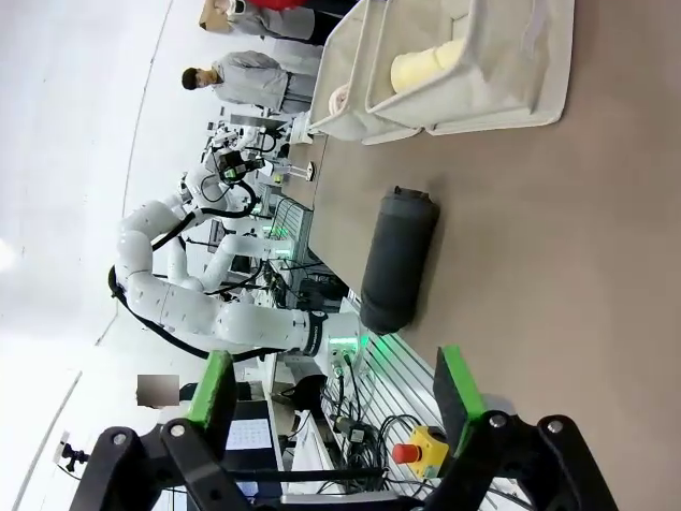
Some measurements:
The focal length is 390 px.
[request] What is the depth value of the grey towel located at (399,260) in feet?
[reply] 1.7
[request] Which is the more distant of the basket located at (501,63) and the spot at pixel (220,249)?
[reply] spot at pixel (220,249)
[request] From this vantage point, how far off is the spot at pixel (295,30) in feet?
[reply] 9.9
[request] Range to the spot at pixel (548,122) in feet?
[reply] 1.1
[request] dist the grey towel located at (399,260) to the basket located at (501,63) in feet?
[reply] 0.9
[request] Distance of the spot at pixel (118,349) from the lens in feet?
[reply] 11.9
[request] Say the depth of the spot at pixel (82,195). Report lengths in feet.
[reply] 12.1
